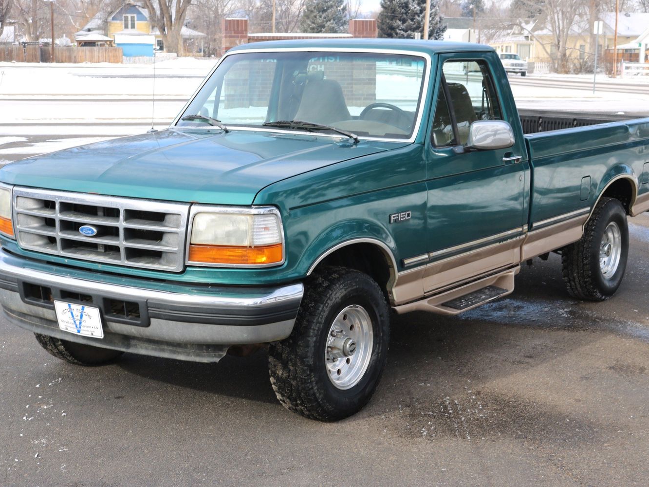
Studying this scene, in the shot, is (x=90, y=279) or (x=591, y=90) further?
(x=591, y=90)

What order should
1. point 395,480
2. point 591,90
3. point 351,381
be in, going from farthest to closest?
point 591,90 → point 351,381 → point 395,480

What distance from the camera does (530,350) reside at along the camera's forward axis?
5.66 metres

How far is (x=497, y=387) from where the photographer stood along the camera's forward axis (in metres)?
4.95

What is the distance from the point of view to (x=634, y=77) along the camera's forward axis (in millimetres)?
59768

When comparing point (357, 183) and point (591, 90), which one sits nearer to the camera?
point (357, 183)

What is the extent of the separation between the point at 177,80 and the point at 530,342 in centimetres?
3929

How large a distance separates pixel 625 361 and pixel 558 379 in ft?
2.12

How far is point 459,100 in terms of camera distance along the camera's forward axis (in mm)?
5341

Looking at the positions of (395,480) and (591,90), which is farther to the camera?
(591,90)

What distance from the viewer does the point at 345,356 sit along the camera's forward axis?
14.7ft

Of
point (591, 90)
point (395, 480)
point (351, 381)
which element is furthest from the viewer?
point (591, 90)

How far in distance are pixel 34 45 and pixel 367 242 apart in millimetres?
73729

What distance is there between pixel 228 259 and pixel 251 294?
200mm

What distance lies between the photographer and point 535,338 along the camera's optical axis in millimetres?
5938

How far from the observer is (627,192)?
7070 millimetres

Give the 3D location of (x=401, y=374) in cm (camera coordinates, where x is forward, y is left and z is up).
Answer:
(514, -48, -82)

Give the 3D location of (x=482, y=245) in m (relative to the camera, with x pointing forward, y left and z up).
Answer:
(5.30, -1.01, -0.01)

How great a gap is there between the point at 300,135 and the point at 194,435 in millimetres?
1870

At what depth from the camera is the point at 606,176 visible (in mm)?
6522

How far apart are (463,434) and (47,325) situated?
2.25 metres

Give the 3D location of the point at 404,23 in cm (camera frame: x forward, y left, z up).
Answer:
(6111, -590, 1628)

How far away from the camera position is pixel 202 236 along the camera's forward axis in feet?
12.8
